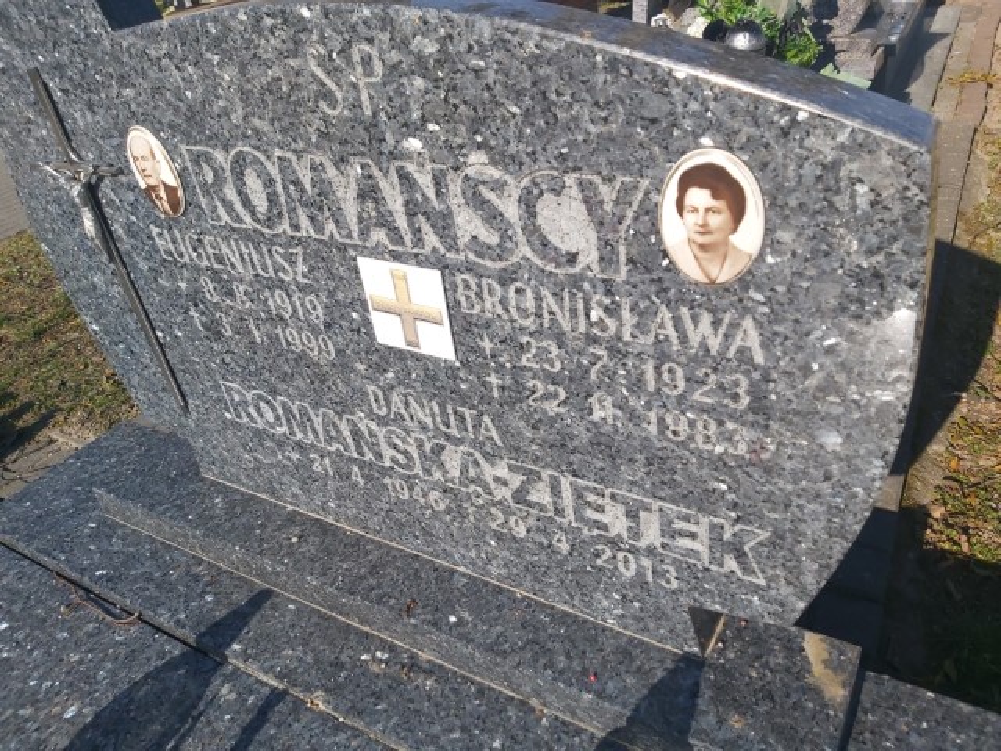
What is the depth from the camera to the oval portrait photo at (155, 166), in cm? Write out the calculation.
Edges: (133, 126), (178, 217)
Real size parallel to the image plane ≈ 15.9 cm
Apparent size = √((178 - 133)² + (217 - 126)²) = 102 px
Focal length ≈ 750 px
Distance from the camera = focal length × real size / apparent size = 750 × 15.9 / 102 = 116.9 cm
